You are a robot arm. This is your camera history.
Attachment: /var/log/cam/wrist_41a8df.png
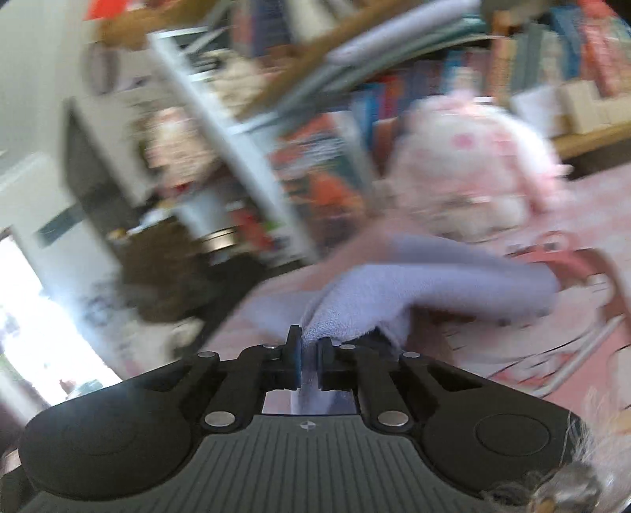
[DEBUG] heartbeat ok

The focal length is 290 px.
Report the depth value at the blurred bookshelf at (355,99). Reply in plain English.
The distance from the camera to the blurred bookshelf at (355,99) is 44.3 centimeters.
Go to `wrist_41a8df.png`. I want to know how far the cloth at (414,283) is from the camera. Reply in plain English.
From the lens, the cloth at (414,283) is about 15.5 centimeters away.
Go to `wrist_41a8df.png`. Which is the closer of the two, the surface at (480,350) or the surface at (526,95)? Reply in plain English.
Measured from the camera, the closer of the surface at (480,350) and the surface at (526,95) is the surface at (480,350).
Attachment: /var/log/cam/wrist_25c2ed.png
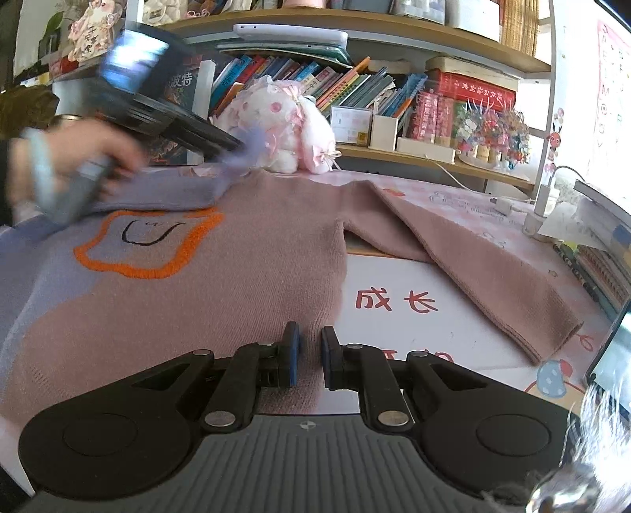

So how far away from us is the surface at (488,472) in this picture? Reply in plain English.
Seen from the camera, the surface at (488,472) lies at a depth of 3.5 centimeters.
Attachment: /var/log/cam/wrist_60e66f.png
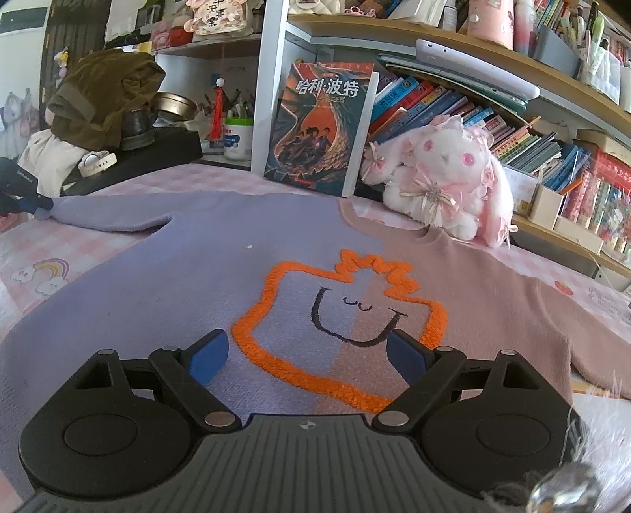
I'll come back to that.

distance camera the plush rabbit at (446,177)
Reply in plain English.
The distance between the camera and the plush rabbit at (446,177) comes out to 36.8 centimeters.
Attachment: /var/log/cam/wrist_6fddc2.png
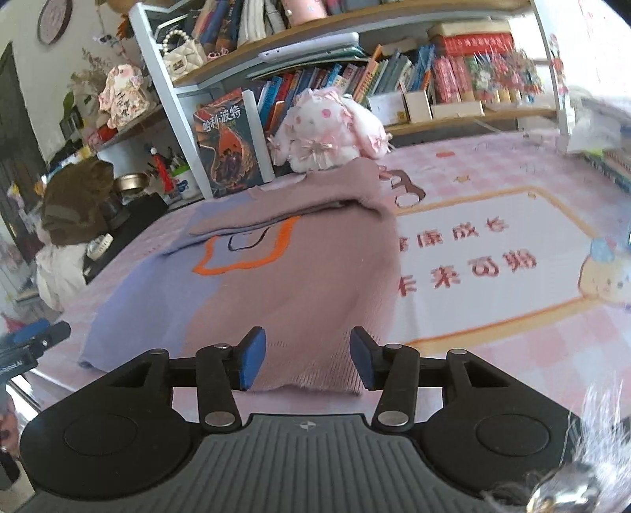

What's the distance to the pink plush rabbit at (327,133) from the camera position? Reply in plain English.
The camera depth at the pink plush rabbit at (327,133) is 53.5 centimeters.
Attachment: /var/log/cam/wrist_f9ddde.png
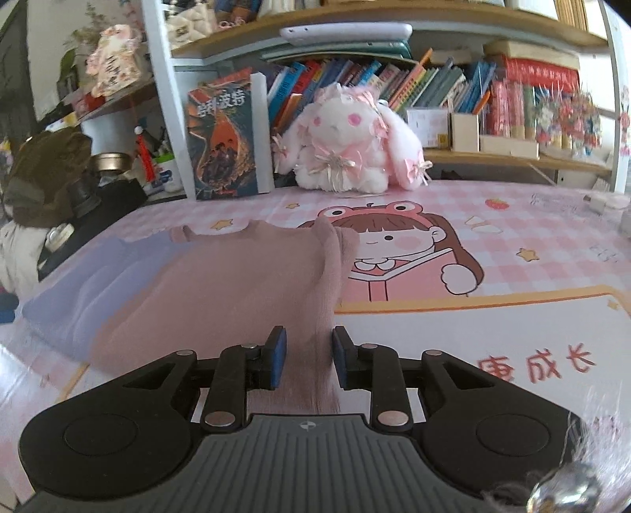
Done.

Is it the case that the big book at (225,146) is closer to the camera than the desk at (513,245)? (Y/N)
N.
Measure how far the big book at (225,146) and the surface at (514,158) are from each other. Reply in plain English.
distance from the big book at (225,146) to the surface at (514,158) is roughly 53.2 centimeters
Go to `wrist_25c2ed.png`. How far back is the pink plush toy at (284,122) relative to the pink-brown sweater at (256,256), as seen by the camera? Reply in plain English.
Relative to the camera, the pink plush toy at (284,122) is deeper than the pink-brown sweater at (256,256) by 24.7 centimeters.
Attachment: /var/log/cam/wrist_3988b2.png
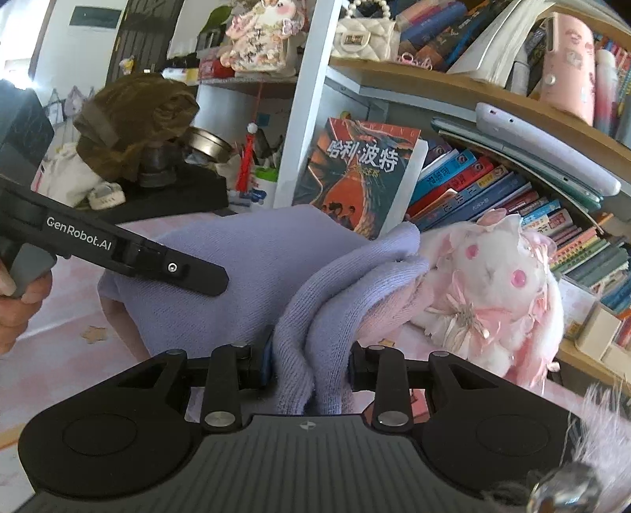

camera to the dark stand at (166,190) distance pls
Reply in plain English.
From the lens, the dark stand at (166,190) is about 51.7 centimeters away.
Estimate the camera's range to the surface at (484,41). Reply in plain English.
The image puts the surface at (484,41) at a depth of 24.3 centimeters.
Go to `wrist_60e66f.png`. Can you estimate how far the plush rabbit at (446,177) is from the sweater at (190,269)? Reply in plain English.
The plush rabbit at (446,177) lies at a distance from the sweater at (190,269) of about 34.6 centimeters.
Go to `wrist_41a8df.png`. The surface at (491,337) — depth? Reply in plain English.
The image puts the surface at (491,337) at a depth of 20.4 centimeters.
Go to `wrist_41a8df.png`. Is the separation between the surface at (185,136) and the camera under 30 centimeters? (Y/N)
N.
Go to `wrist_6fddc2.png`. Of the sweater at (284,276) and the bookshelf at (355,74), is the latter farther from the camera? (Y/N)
Y.
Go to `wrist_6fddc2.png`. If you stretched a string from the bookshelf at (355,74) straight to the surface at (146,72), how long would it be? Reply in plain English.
The Euclidean distance from the bookshelf at (355,74) to the surface at (146,72) measures 56.4 centimeters.
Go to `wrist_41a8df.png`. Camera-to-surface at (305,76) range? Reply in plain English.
The surface at (305,76) is at a depth of 44.4 centimeters.
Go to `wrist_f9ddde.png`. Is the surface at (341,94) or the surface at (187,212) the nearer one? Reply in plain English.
Comparing the surface at (341,94) with the surface at (187,212), the nearer to the camera is the surface at (341,94).
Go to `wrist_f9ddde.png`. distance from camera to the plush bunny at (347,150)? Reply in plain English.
Looking through the camera, the plush bunny at (347,150) is about 41.1 centimeters away.
